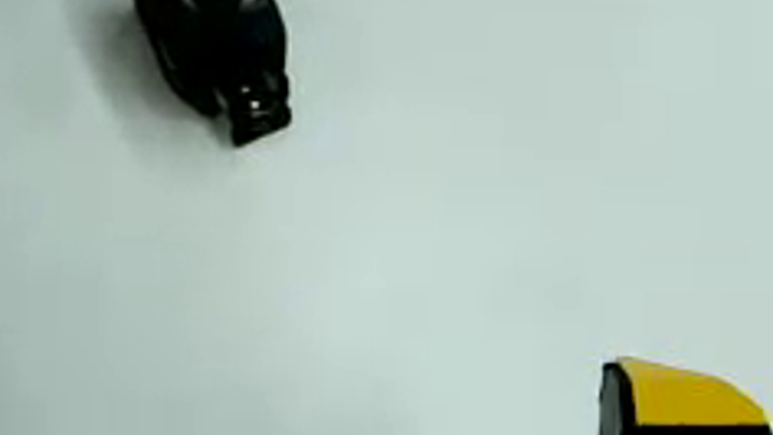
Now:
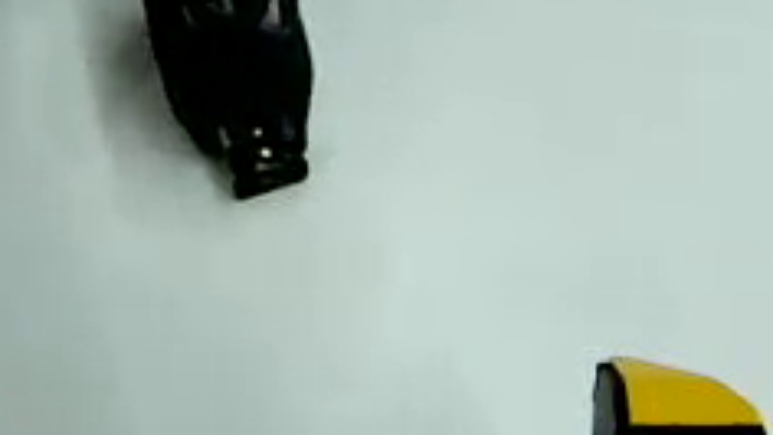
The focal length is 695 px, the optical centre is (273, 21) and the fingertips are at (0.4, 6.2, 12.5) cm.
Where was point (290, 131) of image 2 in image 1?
[274, 84]
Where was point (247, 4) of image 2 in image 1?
out of view
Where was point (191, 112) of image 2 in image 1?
[185, 80]
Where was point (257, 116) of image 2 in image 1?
[243, 76]
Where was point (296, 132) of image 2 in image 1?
[278, 84]
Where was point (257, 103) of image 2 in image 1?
[243, 65]
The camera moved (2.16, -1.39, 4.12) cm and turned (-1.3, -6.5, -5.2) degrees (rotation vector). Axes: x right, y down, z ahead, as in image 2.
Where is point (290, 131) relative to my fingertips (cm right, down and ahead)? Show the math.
Match in image 1: (274, 84)
Lens distortion: small
With the camera's turn undone = (274, 84) rotated by (1.3, 6.5, 5.2) degrees = (348, 72)
Parallax in y = 72 - 131 = -59 px
Pixels from centre = 72 - 21 = 51 px
Depth = (focal length × move down - pixels from centre × move ahead) / parallax = (695 × (-1.39) - 51 × 4.12) / (-59) = (-966.05 - 210.12) / (-59) = -1176.17 / (-59) = 19.9 cm
Right of the camera = (x - centre x) × depth / focal length = (290 - 273) × 19.9 / 695 = 0.5 cm
Down from the camera = (y - centre y) × depth / focal length = (131 - 21) × 19.9 / 695 = 3.1 cm
From the fingertips = (right, down, depth) - fingertips = (0.5, 3.1, 19.9) - (0.4, 6.2, 12.5) = (0.1, -3.1, 7.4) cm
Would the fingertips close on that exact spot? no
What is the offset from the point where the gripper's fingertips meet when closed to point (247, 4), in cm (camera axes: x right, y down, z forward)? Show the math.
Match in image 1: out of view, so can't triangulate
Estimated depth ≈ 19.5 cm
Right of the camera = (x - centre x) × depth / focal length = (247 - 273) × 19.5 / 695 = -0.7 cm
Down from the camera = (y - centre y) × depth / focal length = (4 - 21) × 19.5 / 695 = -0.5 cm
From the fingertips = (right, down, depth) - fingertips = (-0.7, -0.5, 19.5) - (0.4, 6.2, 12.5) = (-1.1, -6.7, 7.0) cm
Would the fingertips close on that exact spot? no
